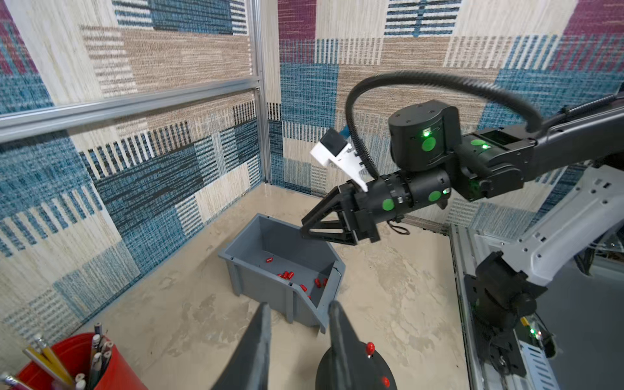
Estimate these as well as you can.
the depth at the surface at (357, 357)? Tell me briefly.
It's roughly 0.065m from the lens.
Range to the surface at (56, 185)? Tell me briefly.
Close to 0.394m.
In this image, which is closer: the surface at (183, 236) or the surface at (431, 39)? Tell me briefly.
The nearer one is the surface at (431, 39).
